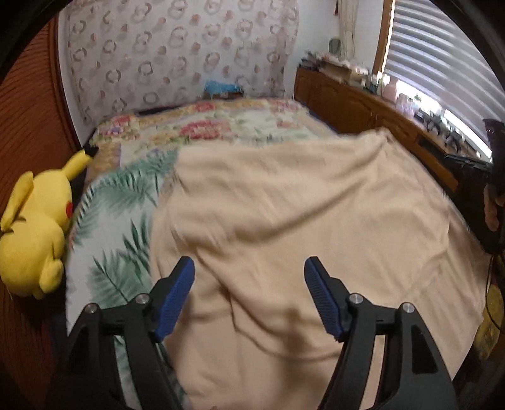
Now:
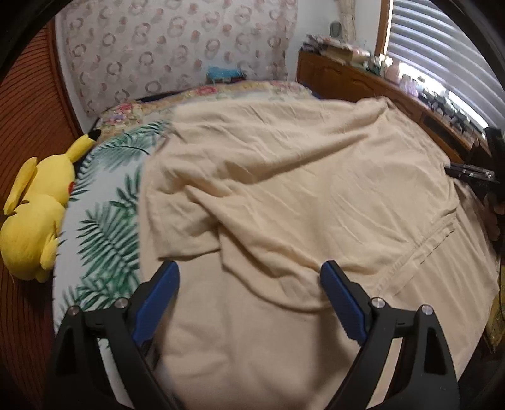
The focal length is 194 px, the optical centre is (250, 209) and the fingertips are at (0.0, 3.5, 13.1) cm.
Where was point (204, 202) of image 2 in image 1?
[215, 269]
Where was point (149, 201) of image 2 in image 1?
[160, 264]
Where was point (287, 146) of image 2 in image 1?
[292, 204]
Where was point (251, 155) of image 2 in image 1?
[258, 218]
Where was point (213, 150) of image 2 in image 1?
[221, 211]
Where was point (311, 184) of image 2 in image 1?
[313, 243]
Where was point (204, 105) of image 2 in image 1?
[208, 149]
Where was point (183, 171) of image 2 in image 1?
[193, 235]
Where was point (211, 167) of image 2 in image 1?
[220, 231]
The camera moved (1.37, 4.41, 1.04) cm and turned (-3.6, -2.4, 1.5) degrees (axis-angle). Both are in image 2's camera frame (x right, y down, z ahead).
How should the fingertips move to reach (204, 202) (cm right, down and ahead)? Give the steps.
Match in image 1: (215, 269)
Lens distortion: small
Without the rotation = (215, 269) rotated by (3.6, 2.4, -1.5) degrees = (225, 256)
Shift in y = 256 - 202 = 54 px
Pixels from centre = 256 - 209 = 47 px
Depth = (focal length × move down - pixels from centre × move ahead) / shift = (194 × 4.41 - 47 × 1.04) / 54 = (855.54 - 48.88) / 54 = 806.66 / 54 = 14.9 cm
Right of the camera = (x - centre x) × depth / focal length = (204 - 250) × 14.9 / 194 = -3.5 cm
Down from the camera = (y - centre y) × depth / focal length = (202 - 209) × 14.9 / 194 = -0.5 cm
Offset = (right, down, depth) - fingertips = (-3.5, -0.5, 14.9) - (0.0, 3.5, 13.1) = (-3.5, -4.0, 1.8) cm
Between the fingers? no
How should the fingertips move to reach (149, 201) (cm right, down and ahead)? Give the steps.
Match in image 1: (160, 264)
Lens distortion: too large to triangulate
Depth by eye ≈ 14.3 cm
Right of the camera ≈ -8.3 cm
Down from the camera ≈ -0.7 cm
Offset = (right, down, depth) - fingertips = (-8.3, -0.7, 14.3) - (0.0, 3.5, 13.1) = (-8.3, -4.2, 1.2) cm
Between the fingers? no
